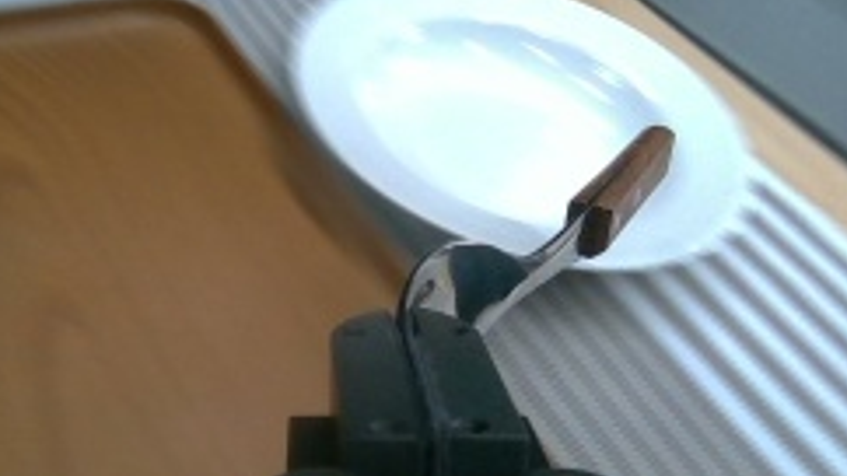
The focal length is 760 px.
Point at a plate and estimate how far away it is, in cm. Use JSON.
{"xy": [477, 89], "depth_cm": 37.0}
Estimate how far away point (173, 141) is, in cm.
32.5
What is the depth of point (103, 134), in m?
0.321
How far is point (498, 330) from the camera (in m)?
0.292
